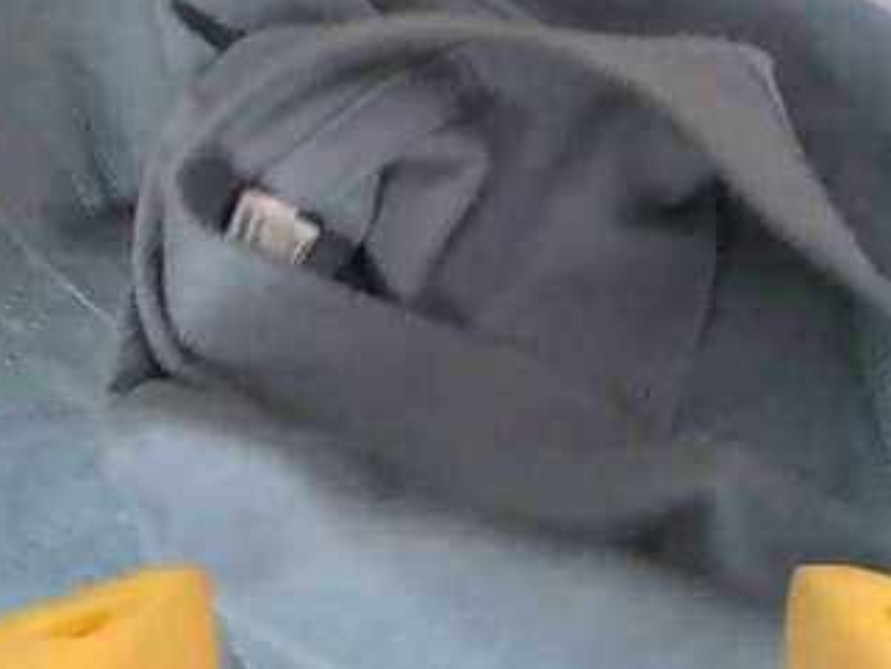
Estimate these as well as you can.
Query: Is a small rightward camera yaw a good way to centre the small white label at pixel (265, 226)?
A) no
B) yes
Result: A)
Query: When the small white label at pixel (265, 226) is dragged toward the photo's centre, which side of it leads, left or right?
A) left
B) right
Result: B)
